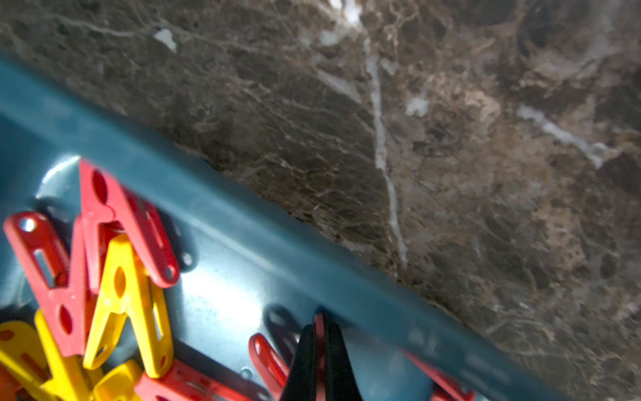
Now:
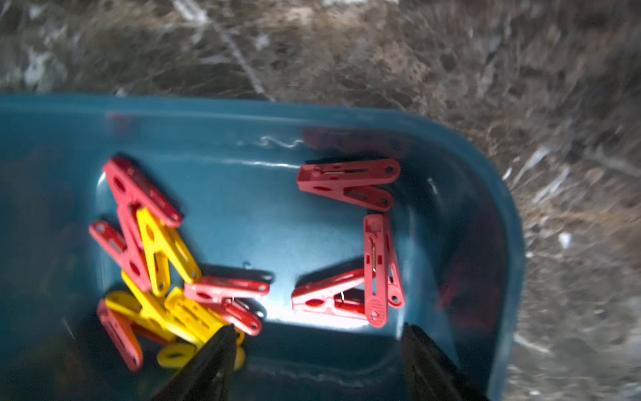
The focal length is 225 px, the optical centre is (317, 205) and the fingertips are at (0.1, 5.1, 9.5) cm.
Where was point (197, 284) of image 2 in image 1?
[163, 383]
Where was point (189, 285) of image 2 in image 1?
[150, 380]
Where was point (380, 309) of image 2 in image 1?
out of view
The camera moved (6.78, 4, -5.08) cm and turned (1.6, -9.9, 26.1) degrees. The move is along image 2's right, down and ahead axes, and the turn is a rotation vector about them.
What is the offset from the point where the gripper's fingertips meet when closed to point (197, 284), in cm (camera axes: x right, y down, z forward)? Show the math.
Match in image 1: (163, 383)
Lens distortion: small
Without the rotation = (163, 383) rotated by (-1.6, 9.9, -26.1) degrees = (298, 421)
Disparity in y = 421 - 284 = 137 px
Pixels from centre = 421 - 205 = 216 px
Depth = (focal length * move down - pixels from centre * move ahead) / disparity = (225 * 4 - 216 * (-5.08)) / 137 = (900 - (-1097.28)) / 137 = 1997.28 / 137 = 14.6 cm
Right of the camera ≈ -7.8 cm
Down from the camera ≈ 4.8 cm
Offset = (right, down, depth) - fingertips = (-7.8, 4.8, 14.6) - (0.1, 5.1, 9.5) = (-7.9, -0.3, 5.1) cm
Is that point where the fingertips would close? no
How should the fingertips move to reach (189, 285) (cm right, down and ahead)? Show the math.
Match in image 1: (150, 380)
Lens distortion: small
Without the rotation = (150, 380) rotated by (-1.6, 9.9, -26.1) degrees = (286, 422)
Disparity in y = 422 - 285 = 137 px
Pixels from centre = 422 - 205 = 217 px
Depth = (focal length * move down - pixels from centre * move ahead) / disparity = (225 * 4 - 217 * (-5.08)) / 137 = (900 - (-1102.36)) / 137 = 2002.36 / 137 = 14.6 cm
Right of the camera ≈ -8.3 cm
Down from the camera ≈ 4.8 cm
Offset = (right, down, depth) - fingertips = (-8.3, 4.8, 14.6) - (0.1, 5.1, 9.5) = (-8.4, -0.3, 5.1) cm
Is that point where the fingertips would close? no
